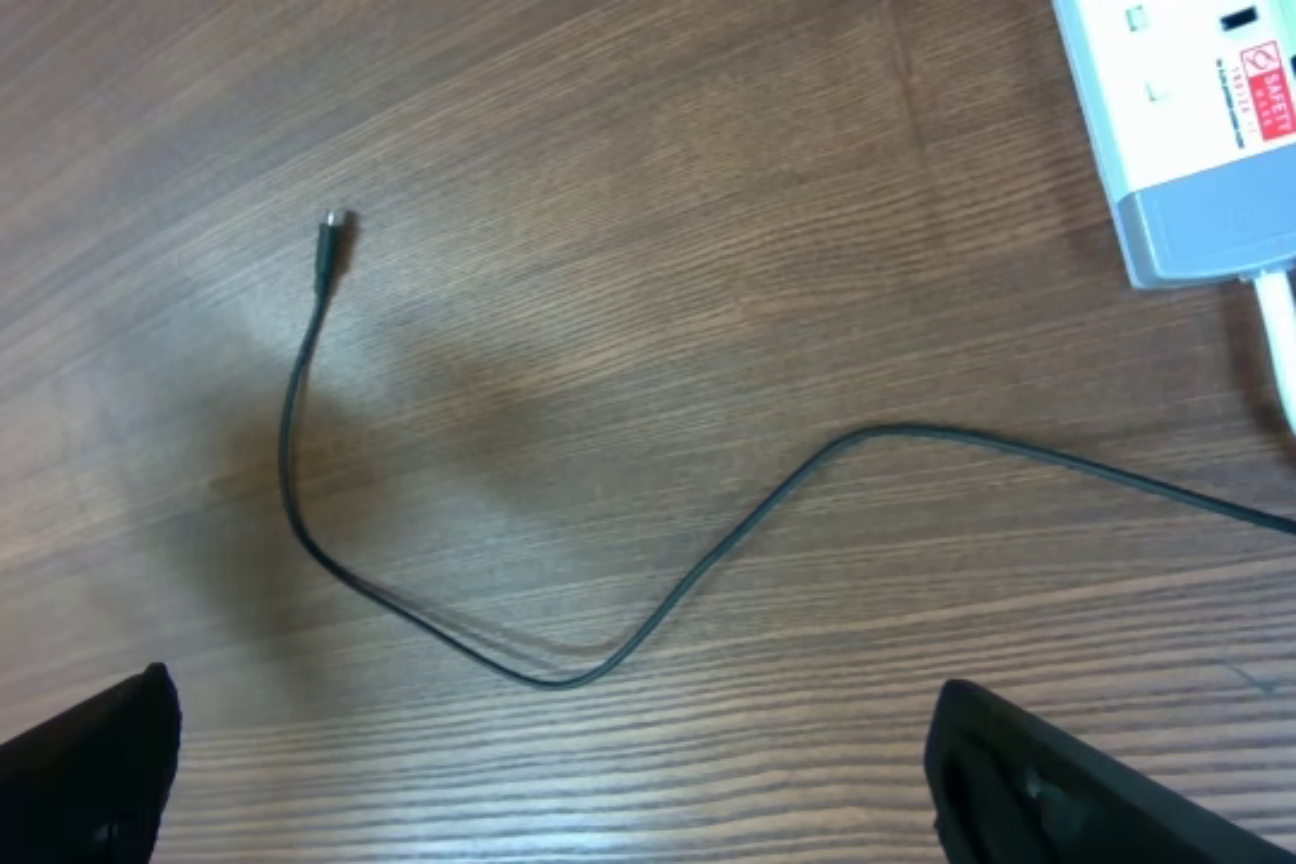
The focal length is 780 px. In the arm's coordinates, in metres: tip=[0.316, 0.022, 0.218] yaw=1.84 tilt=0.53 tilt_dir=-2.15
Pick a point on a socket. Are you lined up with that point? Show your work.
Socket: pixel (1210, 121)
Where the gripper would land: (767, 499)
Error right in the picture ≈ 0.128 m
Error up in the picture ≈ 0.122 m
Picture right, in the arm's axes = (cos(yaw), sin(yaw)) = (cos(1.84), sin(1.84)) = (-0.266, 0.964)
Picture up, in the arm's axes = (-sin(yaw), cos(yaw)) = (-0.964, -0.266)
Move = error right · picture right + error up · picture up = 0.128 · (-0.266, 0.964) + 0.122 · (-0.964, -0.266) = (-0.152, 0.091) m
Target = tip + move = (0.316, 0.022) + (-0.152, 0.091) = (0.164, 0.113) m
Length of the move = √((-0.152)² + 0.091²) = 0.177 m
Lined up (within 0.02 m)? 0.177 ≥ 0.02, so no
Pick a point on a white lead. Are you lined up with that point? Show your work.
White lead: pixel (1292, 382)
Where the gripper would land: (767, 499)
Error right in the picture ≈ 0.156 m
Error up in the picture ≈ 0.045 m
Picture right, in the arm's axes = (cos(yaw), sin(yaw)) = (cos(1.84), sin(1.84)) = (-0.266, 0.964)
Picture up, in the arm's axes = (-sin(yaw), cos(yaw)) = (-0.964, -0.266)
Move = error right · picture right + error up · picture up = 0.156 · (-0.266, 0.964) + 0.045 · (-0.964, -0.266) = (-0.085, 0.138) m
Target = tip + move = (0.316, 0.022) + (-0.085, 0.138) = (0.231, 0.160) m
Length of the move = √((-0.085)² + 0.138²) = 0.162 m
Lined up (within 0.02 m)? 0.162 ≥ 0.02, so no
